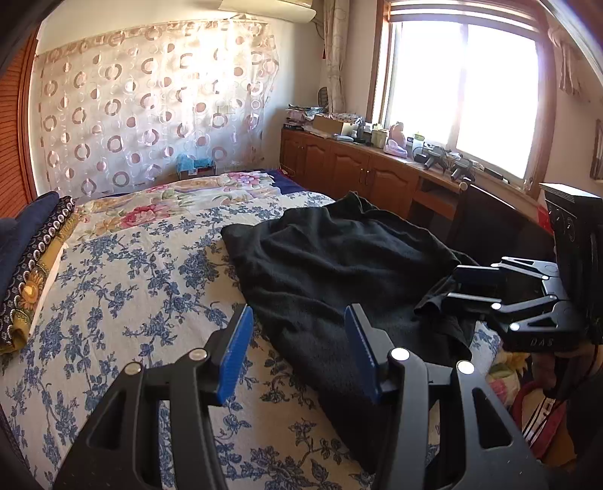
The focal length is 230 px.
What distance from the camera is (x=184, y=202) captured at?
102.2 centimetres

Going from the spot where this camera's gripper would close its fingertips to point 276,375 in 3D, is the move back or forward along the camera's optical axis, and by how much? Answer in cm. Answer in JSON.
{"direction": "forward", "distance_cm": 3.8}

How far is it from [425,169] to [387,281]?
1.202 metres

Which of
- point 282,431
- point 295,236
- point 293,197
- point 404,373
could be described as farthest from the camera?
point 293,197

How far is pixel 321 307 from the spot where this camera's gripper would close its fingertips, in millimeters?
92

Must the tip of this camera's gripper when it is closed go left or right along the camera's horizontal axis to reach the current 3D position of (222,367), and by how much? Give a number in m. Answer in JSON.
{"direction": "left", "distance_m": 0.026}

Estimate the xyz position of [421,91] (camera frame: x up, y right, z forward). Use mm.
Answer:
(1216, 934, 1274)

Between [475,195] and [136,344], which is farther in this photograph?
[475,195]

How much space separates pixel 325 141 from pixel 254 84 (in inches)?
34.17

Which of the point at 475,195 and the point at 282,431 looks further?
the point at 475,195

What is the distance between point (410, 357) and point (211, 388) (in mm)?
68

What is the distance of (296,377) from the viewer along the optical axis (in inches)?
6.63

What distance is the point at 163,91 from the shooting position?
126.7 cm

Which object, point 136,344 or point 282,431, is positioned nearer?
point 282,431

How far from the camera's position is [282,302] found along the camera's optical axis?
0.709ft

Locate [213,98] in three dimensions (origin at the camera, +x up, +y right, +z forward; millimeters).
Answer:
(1280, -727, 1534)

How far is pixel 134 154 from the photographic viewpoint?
1.411m

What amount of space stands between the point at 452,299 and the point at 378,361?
123 mm

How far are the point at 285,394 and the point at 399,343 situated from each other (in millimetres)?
103

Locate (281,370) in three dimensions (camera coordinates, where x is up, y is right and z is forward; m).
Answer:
(-0.099, -0.015, 0.173)

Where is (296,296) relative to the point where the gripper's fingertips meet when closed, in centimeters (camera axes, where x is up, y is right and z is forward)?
(-1.1, -0.3, 9.3)

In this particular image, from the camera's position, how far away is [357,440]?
0.115 metres

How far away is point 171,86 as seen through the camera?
4.200ft

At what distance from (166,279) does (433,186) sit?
1.341 m

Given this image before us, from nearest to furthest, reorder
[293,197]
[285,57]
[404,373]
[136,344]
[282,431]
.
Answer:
1. [404,373]
2. [282,431]
3. [136,344]
4. [293,197]
5. [285,57]

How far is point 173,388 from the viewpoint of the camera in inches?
2.15

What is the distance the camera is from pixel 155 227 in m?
0.328
